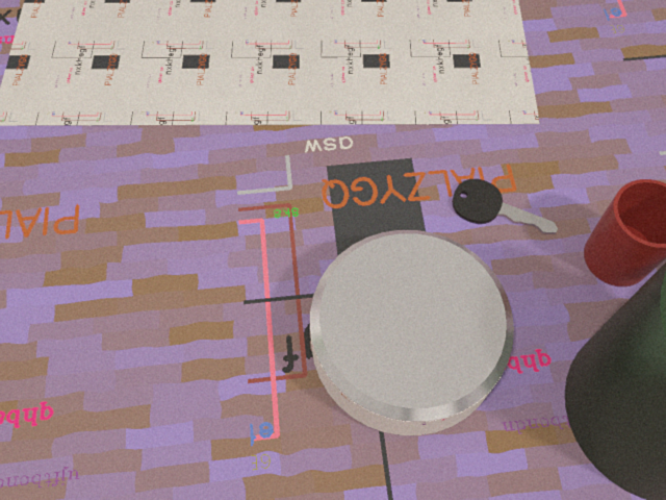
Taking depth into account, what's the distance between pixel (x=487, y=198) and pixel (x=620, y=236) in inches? 2.8
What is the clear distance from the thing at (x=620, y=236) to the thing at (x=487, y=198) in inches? 0.6
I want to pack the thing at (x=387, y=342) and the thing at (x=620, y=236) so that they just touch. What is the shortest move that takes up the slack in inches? 2.1
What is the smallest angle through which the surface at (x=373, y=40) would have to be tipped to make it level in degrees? 0
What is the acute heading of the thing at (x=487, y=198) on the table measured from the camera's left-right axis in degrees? 16
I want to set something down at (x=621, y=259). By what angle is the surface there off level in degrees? 88
